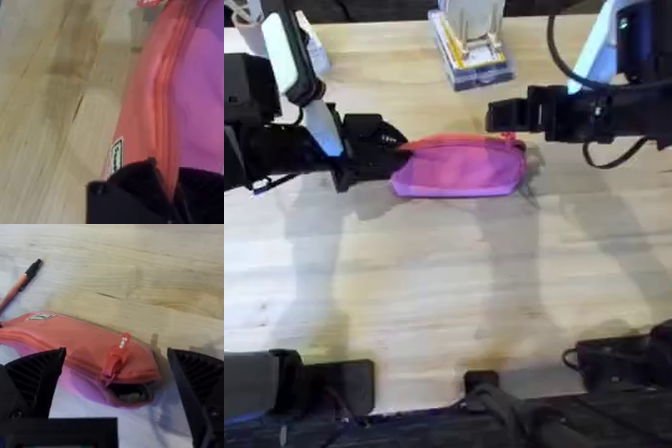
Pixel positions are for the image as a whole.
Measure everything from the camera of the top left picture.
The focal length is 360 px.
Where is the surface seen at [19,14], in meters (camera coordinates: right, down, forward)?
(-0.105, -0.110, 0.406)

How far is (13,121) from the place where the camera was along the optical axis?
326 mm

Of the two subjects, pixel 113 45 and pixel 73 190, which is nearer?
pixel 73 190

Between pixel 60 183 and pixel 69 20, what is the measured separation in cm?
19.2

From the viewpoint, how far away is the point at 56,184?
291 millimetres

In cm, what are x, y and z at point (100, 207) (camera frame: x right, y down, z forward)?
(-0.4, 3.4, 12.5)

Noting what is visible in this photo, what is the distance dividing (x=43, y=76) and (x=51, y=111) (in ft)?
0.145

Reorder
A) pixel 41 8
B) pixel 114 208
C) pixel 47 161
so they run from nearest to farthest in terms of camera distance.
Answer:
pixel 114 208
pixel 47 161
pixel 41 8

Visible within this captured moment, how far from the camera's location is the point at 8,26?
0.395 m

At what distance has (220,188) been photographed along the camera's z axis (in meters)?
0.150

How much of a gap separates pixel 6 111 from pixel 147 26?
0.173 m

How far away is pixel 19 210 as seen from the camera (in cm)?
27.8

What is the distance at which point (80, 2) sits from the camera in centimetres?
41.5

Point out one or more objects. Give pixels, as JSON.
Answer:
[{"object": "bag", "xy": [187, 87]}]

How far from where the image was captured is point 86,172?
0.973ft

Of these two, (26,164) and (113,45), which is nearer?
(26,164)

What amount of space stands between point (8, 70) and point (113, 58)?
10.7 cm

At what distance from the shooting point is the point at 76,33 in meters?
0.387
